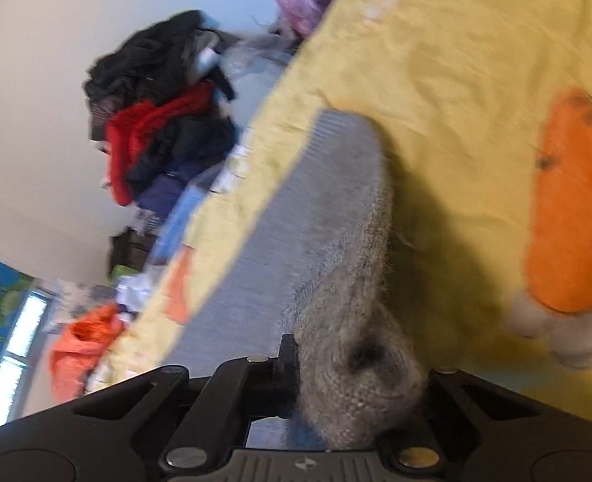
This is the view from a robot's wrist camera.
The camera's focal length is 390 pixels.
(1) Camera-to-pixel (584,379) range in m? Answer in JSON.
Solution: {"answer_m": 0.08}
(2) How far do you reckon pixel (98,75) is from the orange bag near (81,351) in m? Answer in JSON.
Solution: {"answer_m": 1.33}
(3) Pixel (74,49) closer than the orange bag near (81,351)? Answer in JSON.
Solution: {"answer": false}
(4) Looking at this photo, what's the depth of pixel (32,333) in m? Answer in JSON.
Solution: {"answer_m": 2.04}
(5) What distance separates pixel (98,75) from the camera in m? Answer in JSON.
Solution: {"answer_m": 1.59}
